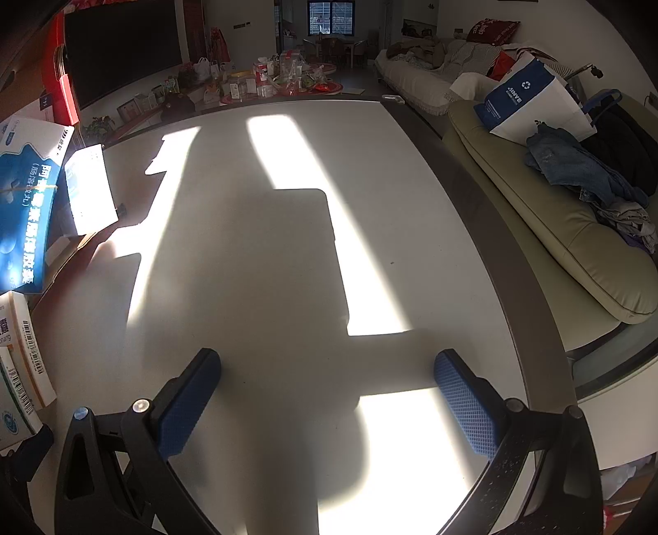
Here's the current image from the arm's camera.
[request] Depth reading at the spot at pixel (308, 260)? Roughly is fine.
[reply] 14 cm
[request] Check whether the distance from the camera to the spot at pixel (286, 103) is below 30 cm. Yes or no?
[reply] no
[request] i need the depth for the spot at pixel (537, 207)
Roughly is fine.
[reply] 39 cm
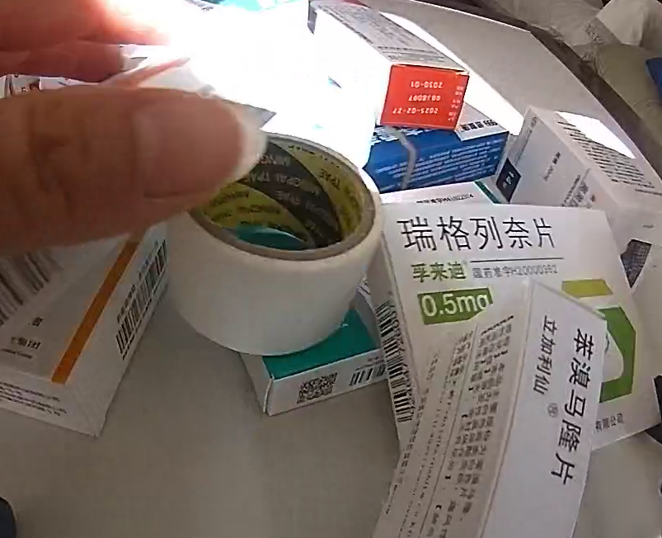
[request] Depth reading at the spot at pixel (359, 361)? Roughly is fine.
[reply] 12 cm
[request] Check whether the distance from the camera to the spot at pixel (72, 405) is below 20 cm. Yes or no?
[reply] yes
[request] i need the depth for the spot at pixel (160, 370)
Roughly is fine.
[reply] 13 cm
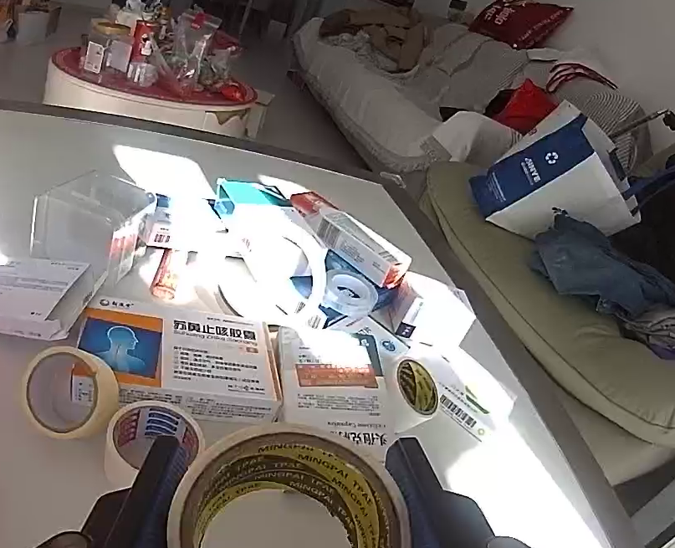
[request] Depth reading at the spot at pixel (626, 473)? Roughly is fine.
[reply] 79 cm
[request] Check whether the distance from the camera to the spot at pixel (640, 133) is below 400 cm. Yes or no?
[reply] yes
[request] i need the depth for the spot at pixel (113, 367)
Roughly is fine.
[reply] 26 cm
